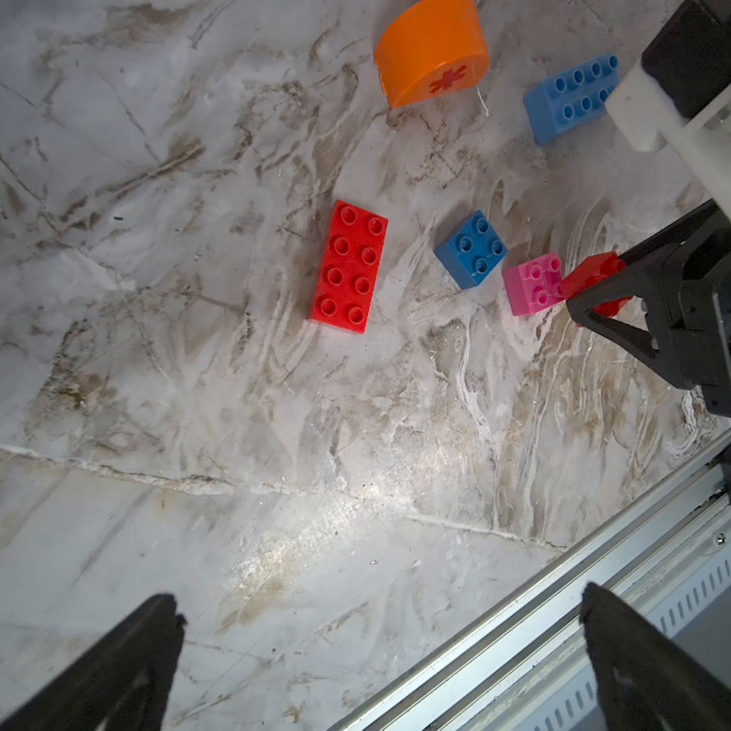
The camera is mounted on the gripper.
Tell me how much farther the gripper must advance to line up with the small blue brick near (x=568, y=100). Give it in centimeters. 25.8
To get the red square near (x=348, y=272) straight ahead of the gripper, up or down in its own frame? up
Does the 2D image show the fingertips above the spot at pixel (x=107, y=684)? yes
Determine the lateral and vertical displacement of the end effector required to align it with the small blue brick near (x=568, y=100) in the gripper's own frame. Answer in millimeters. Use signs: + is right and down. +124, -120
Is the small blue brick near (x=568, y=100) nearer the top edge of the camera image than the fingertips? yes
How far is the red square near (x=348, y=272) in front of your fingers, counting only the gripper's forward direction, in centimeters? 16.8
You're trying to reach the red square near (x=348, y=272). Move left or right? left
